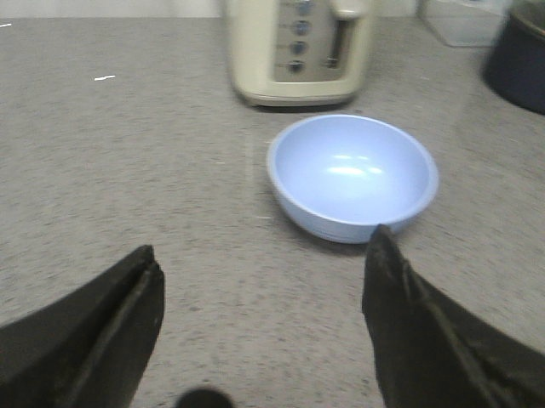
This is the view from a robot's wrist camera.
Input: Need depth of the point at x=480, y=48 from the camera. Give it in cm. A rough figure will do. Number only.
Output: 61
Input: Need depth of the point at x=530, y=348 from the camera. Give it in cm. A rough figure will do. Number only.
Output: 7
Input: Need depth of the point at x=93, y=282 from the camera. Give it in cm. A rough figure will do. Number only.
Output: 9
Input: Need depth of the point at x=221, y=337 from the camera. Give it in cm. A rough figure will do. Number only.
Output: 29
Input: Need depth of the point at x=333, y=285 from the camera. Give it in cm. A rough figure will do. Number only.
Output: 32
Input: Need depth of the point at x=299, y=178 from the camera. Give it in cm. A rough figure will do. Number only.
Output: 38
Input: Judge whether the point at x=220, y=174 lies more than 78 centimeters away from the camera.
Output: No.
